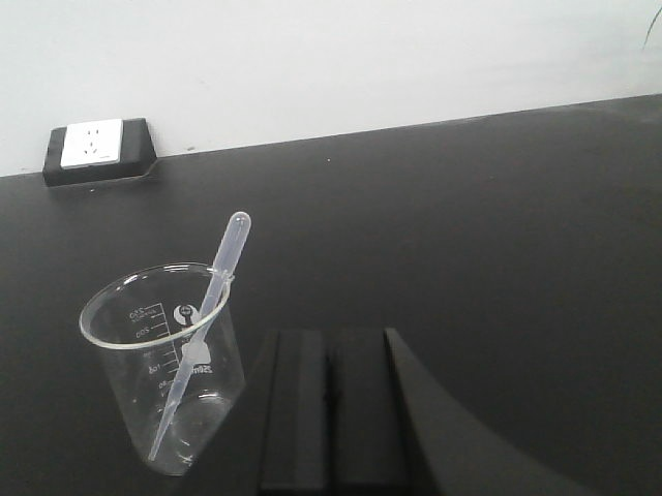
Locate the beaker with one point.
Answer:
(164, 362)

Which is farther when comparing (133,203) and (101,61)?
(101,61)

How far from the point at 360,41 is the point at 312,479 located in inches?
32.15

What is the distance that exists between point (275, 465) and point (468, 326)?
31.8 centimetres

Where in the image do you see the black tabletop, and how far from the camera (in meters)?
[465, 226], 0.512 meters

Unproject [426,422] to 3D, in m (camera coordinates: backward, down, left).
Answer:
(-0.079, 0.030, -0.015)

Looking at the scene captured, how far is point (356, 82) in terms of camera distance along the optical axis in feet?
2.759

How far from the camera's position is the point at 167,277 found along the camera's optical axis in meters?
0.306

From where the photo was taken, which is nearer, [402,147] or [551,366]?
[551,366]

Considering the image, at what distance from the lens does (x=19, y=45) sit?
0.773 m

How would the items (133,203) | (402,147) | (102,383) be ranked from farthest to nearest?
(402,147)
(133,203)
(102,383)

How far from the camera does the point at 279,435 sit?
78 mm

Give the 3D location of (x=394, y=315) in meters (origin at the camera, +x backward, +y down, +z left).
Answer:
(-0.389, 0.065, -0.049)

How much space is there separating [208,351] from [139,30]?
26.50 inches

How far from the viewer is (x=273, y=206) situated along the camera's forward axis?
61.6cm

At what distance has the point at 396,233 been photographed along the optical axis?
516mm

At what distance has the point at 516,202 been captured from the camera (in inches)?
21.73

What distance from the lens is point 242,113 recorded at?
0.848m

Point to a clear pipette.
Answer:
[230, 249]

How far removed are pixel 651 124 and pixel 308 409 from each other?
0.824 meters
